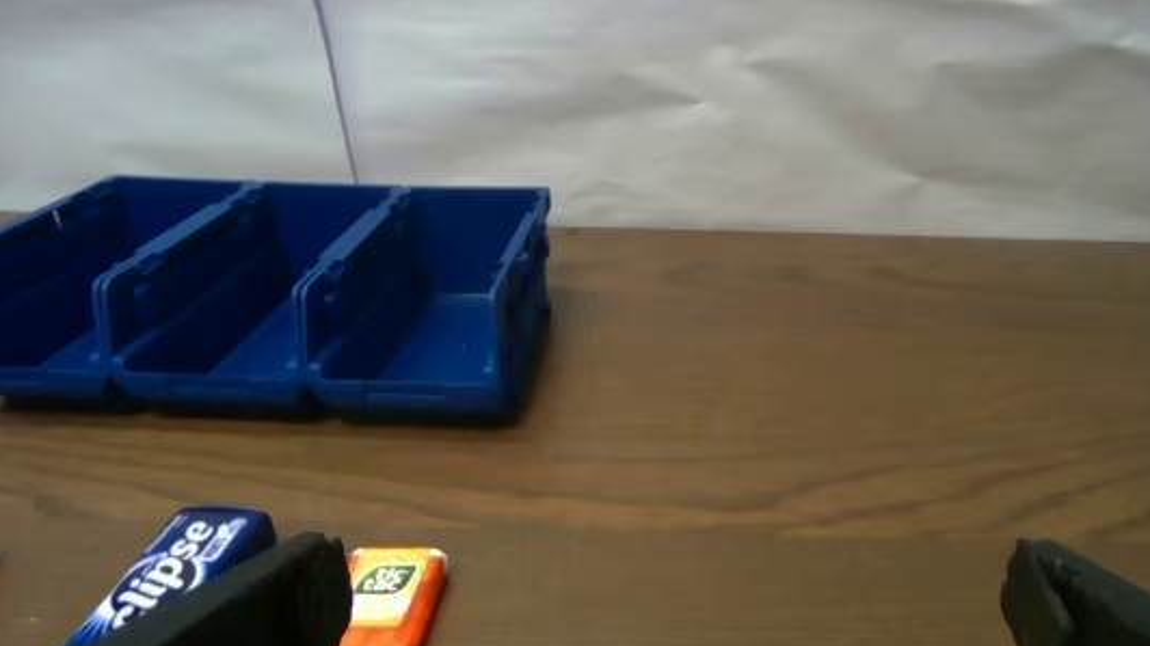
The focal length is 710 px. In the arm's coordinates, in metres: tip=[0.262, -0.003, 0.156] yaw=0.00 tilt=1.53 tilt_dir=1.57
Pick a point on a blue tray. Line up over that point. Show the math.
Blue tray: at (199, 292)
Spot straight below the gripper: below the picture
Gap right in the picture ≈ -0.285 m
Gap up in the picture ≈ 0.286 m
Picture right, in the arm's axes = (cos(yaw), sin(yaw)) = (cos(0.00), sin(0.00)) = (1.000, 0.000)
Picture up, in the arm's axes = (-sin(yaw), cos(yaw)) = (0.000, 1.000)
Move = gap right × picture right + gap up × picture up = -0.285 × (1.000, 0.000) + 0.286 × (0.000, 1.000) = (-0.285, 0.286) m
Goal = tip + move = (0.262, -0.003) + (-0.285, 0.286) = (-0.023, 0.283) m
Distance to move = √((-0.285)² + 0.286²) = 0.404 m
Already lined up (within 0.02 m)? 0.404 ≥ 0.02, so no
